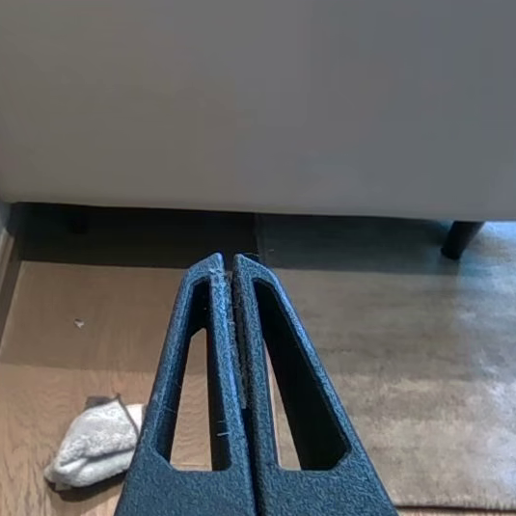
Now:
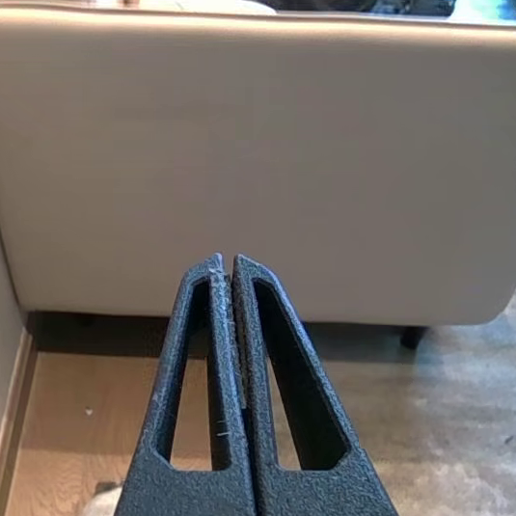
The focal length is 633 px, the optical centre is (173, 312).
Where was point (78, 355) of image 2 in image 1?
[67, 263]
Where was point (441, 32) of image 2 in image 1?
out of view
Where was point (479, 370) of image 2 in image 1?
out of view
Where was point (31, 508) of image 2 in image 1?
[9, 429]
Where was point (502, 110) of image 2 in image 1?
out of view
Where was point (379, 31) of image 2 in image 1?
out of view
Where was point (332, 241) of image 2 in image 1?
[375, 98]
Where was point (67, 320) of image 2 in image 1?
[55, 227]
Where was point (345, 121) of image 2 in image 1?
out of view
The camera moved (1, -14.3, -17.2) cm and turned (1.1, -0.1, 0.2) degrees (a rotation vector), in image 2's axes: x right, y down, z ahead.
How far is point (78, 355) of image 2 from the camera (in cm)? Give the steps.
Match in image 1: (67, 263)
Lens distortion: small
Corrected for the turn = (67, 263) rotated by (-1.1, 0.1, -0.2) degrees = (68, 276)
Parallax in y = 276 - 355 = -79 px
Pixels from centre = 276 - 312 = -36 px
Depth = (focal length * move down - pixels from centre * move ahead) / parallax = (633 * (-14.3) - (-36) * (-17.2)) / (-79) = (-9051.9 - 619.2) / (-79) = -9671.1 / (-79) = 122.4 cm
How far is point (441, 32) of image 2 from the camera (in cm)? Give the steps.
Match in image 1: out of view, so can't triangulate
Depth by eye ≈ 71.2 cm
